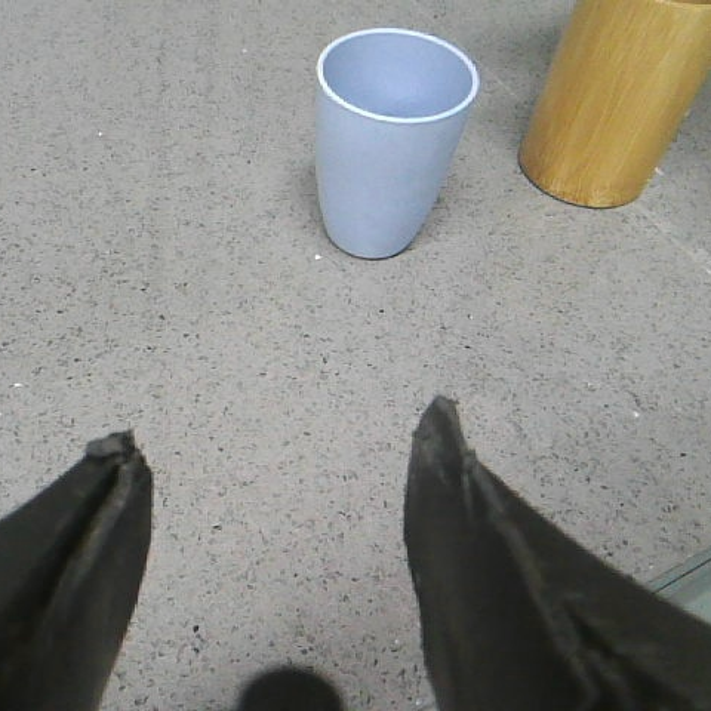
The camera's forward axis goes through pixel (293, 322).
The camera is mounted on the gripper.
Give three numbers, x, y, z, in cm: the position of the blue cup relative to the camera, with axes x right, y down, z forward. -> (5.8, -12.7, 39.6)
